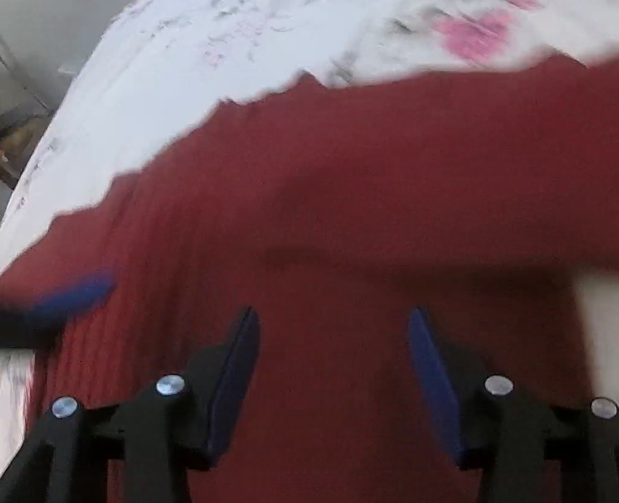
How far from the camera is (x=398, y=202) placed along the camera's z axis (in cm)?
21.9

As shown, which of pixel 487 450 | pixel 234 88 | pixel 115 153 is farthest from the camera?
pixel 115 153

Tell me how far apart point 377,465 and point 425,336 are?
99mm

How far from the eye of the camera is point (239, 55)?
1.590 ft

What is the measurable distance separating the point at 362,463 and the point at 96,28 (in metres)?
2.509

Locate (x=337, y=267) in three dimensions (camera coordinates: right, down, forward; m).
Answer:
(0.016, 0.010, 0.219)

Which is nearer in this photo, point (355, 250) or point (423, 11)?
point (355, 250)

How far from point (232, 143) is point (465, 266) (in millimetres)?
249

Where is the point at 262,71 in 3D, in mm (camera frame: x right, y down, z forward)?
(-62, -223, 418)

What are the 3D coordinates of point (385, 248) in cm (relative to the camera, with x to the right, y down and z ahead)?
(4.4, -0.1, 21.0)

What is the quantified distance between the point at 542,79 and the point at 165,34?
0.839 meters

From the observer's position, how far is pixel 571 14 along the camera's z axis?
21.8 centimetres

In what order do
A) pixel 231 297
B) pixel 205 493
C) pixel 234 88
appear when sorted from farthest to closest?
pixel 234 88 → pixel 231 297 → pixel 205 493

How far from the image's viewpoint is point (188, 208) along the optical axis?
317 millimetres

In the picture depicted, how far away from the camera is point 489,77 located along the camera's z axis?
0.227m

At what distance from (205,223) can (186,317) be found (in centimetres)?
8.1

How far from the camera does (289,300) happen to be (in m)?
0.224

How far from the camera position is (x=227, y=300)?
24.6 centimetres

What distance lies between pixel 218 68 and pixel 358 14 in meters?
0.227

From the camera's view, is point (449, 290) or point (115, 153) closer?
point (449, 290)

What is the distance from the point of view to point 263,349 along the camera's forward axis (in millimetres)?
216

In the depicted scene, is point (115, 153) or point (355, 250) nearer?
point (355, 250)

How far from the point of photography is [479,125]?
215mm
